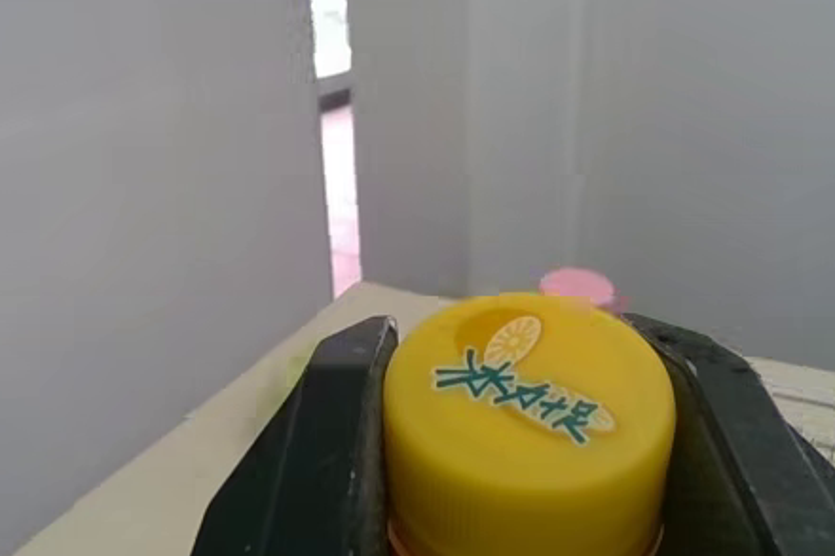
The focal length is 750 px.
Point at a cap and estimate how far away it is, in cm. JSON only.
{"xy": [528, 407], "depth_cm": 7.5}
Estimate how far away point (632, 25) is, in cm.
93.8
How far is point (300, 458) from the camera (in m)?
0.066
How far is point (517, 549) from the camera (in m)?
0.070
